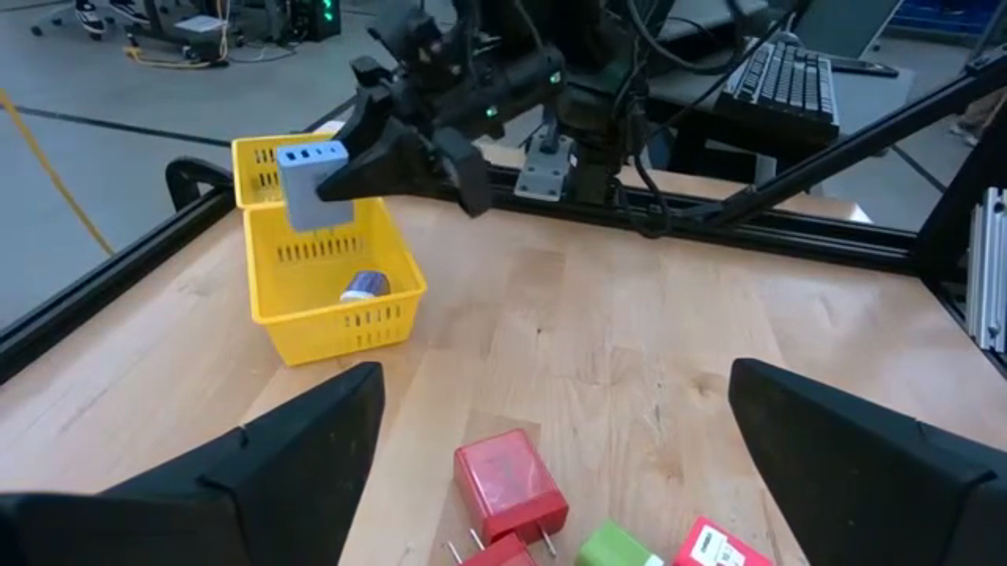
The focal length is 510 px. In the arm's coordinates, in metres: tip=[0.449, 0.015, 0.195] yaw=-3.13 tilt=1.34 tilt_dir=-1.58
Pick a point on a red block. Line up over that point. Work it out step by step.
Red block: at (515, 502)
Where the gripper would land: below the image
Offset right in the image ≈ 0.009 m
Offset up in the image ≈ 0.079 m
Image right, in the arm's axes = (cos(yaw), sin(yaw)) = (cos(-3.13), sin(-3.13)) = (-1.000, -0.012)
Image up, in the arm's axes = (-sin(yaw), cos(yaw)) = (0.012, -1.000)
Move = offset right · image right + offset up · image up = 0.009 · (-1.000, -0.012) + 0.079 · (0.012, -1.000) = (-0.008, -0.079) m
Target = tip + move = (0.449, 0.015) + (-0.008, -0.079) = (0.441, -0.064) m
Distance to move = √((-0.008)² + (-0.079)²) = 0.079 m
Already lined up (within 0.02 m)? 0.079 ≥ 0.02, so no
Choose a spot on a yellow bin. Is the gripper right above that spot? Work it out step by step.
Yellow bin: at (306, 264)
Where the gripper would land: below the image
Offset right in the image ≈ -0.175 m
Offset up in the image ≈ 0.306 m
Image right, in the arm's axes = (cos(yaw), sin(yaw)) = (cos(-3.13), sin(-3.13)) = (-1.000, -0.012)
Image up, in the arm's axes = (-sin(yaw), cos(yaw)) = (0.012, -1.000)
Move = offset right · image right + offset up · image up = -0.175 · (-1.000, -0.012) + 0.306 · (0.012, -1.000) = (0.179, -0.304) m
Target = tip + move = (0.449, 0.015) + (0.179, -0.304) = (0.628, -0.289) m
Distance to move = √(0.179² + (-0.304)²) = 0.353 m
Lined up (within 0.02 m)? 0.353 ≥ 0.02, so no
